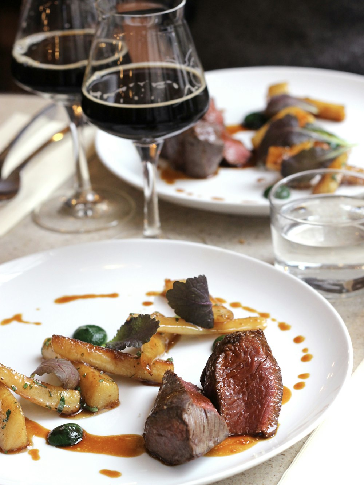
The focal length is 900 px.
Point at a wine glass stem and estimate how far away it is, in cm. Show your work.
Location: (150, 186)
Opposite edges: (149, 143), (152, 237)
Span in pixels = √((152 − 149)² + (237 − 143)²) = 94 px
Actual span ≈ 6.9 cm
Depth = focal length × actual span / span in pixels = 900 × 6.9 / 94 = 66.1 cm
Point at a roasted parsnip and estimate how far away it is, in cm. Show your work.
Location: (108, 359)
Opposite edges: (52, 344), (172, 369)
Span in pixels = √((172 − 52)² + (369 − 344)²) = 123 px
Actual span ≈ 7.0 cm
Depth = focal length × actual span / span in pixels = 900 × 7.0 / 123 = 51.2 cm
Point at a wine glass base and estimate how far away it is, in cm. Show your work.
Location: (85, 211)
Opposite edges: (32, 217), (134, 205)
Span in pixels = √((134 − 32)² + (217 − 205)²) = 103 px
Actual span ≈ 8.5 cm
Depth = focal length × actual span / span in pixels = 900 × 8.5 / 103 = 74.3 cm
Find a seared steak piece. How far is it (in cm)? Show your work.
Location: (244, 383)
Opposite edges: (234, 333), (257, 435)
Span in pixels = √((257 − 234)² + (435 − 333)²) = 105 px
Actual span ≈ 5.6 cm
Depth = focal length × actual span / span in pixels = 900 × 5.6 / 105 = 48.0 cm
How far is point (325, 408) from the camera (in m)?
0.472
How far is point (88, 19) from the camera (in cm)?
69.2
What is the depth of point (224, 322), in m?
0.548
